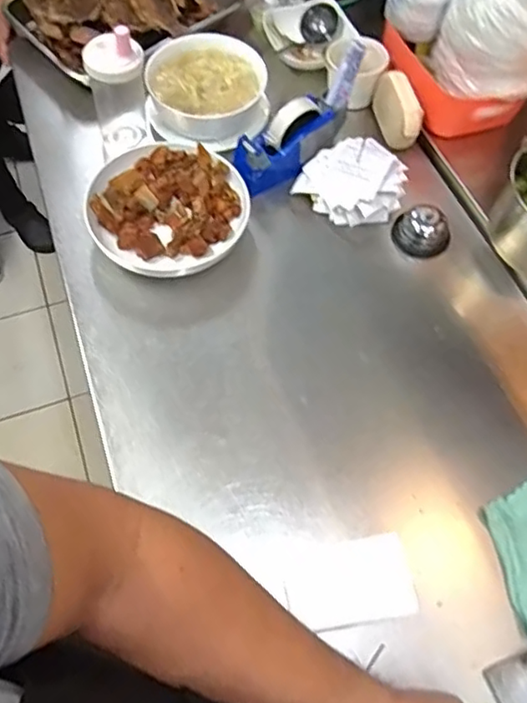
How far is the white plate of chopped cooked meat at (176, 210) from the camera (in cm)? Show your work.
Endpoints: (84, 210), (250, 210)
Real size ≈ 23.6 cm
Apparent size = 250 - 84 = 166 px
Focal length ≈ 600 px
Distance = focal length × real size / apparent size = 600 × 23.6 / 166 = 85.3 cm
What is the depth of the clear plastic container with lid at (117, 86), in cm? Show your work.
Endpoints: (106, 33), (133, 149)
Real size ≈ 17.9 cm
Apparent size = √((133 - 106)² + (149 - 33)²) = 119 px
Distance = focal length × real size / apparent size = 600 × 17.9 / 119 = 90.3 cm
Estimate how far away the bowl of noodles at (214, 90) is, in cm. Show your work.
Endpoints: (145, 83), (267, 83)
Real size ≈ 19.7 cm
Apparent size = 267 - 145 = 122 px
Distance = focal length × real size / apparent size = 600 × 19.7 / 122 = 96.9 cm
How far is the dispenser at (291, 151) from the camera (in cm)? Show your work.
Endpoints: (247, 188), (343, 114)
Real size ≈ 18.1 cm
Apparent size = √((343 - 247)² + (188 - 114)²) = 121 px
Distance = focal length × real size / apparent size = 600 × 18.1 / 121 = 89.8 cm
